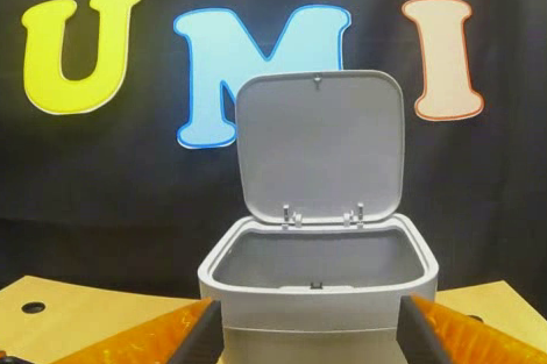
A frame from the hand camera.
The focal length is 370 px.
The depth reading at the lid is 0.431 m.
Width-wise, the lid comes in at 0.201 m.
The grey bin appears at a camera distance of 0.459 m.
